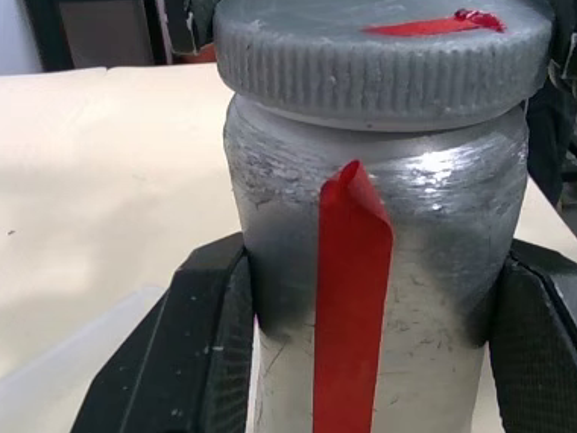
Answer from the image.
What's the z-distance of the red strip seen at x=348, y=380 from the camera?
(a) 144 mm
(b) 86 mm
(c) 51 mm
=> b
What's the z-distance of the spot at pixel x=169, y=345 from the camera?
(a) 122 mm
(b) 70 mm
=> b
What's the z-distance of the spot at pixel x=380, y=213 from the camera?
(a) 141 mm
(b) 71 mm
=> b
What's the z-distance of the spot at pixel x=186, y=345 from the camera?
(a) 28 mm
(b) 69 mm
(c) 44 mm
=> b
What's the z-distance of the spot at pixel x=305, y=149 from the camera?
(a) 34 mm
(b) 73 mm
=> b
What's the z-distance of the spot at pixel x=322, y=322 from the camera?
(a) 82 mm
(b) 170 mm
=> a
